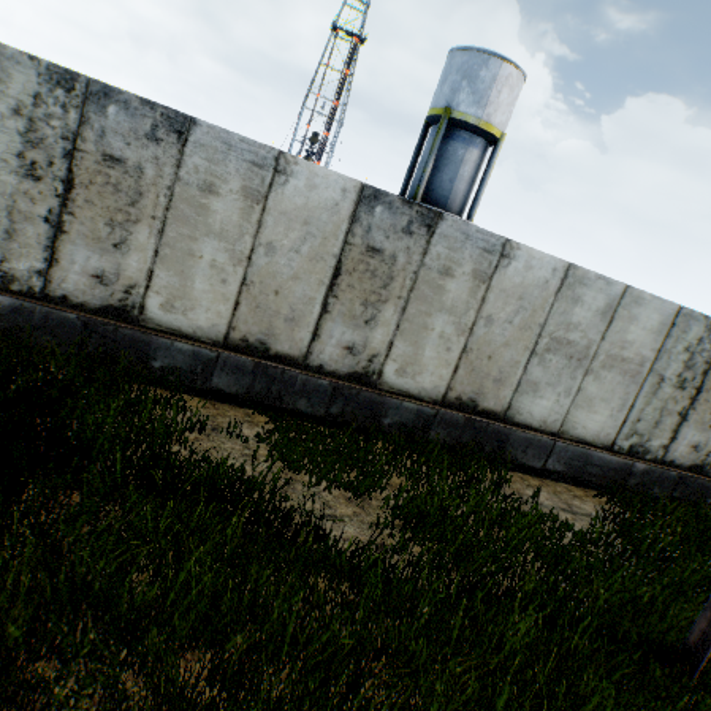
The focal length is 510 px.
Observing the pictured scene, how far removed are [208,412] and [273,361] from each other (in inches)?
47.2

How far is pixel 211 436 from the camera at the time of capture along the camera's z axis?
6791mm

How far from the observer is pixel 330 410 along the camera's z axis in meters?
8.20

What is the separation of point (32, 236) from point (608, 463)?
10.2 m

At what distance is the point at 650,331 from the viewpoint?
8.90 metres

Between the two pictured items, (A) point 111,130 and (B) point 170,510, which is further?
(A) point 111,130

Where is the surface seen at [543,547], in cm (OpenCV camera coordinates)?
(239, 242, 647)

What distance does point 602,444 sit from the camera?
950 centimetres

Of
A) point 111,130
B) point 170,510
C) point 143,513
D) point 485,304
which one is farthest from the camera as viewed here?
point 485,304

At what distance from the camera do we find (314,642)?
3736mm

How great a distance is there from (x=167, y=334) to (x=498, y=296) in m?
5.14

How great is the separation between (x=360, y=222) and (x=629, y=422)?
6.34m

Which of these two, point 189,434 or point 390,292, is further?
point 390,292

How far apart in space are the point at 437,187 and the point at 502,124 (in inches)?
173

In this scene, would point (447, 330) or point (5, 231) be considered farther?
point (447, 330)

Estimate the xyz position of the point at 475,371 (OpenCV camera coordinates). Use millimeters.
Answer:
(2033, 255, 8503)

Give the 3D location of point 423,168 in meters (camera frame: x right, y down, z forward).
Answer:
(3.41, -9.34, 24.86)

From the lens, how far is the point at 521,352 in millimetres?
8555

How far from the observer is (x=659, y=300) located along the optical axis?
28.7 feet

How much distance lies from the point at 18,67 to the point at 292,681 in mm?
7184

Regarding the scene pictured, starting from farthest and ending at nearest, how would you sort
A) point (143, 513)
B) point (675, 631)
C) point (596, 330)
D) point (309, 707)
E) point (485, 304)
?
point (596, 330), point (485, 304), point (675, 631), point (143, 513), point (309, 707)

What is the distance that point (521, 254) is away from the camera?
26.2ft

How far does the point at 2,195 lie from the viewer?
6.44 meters
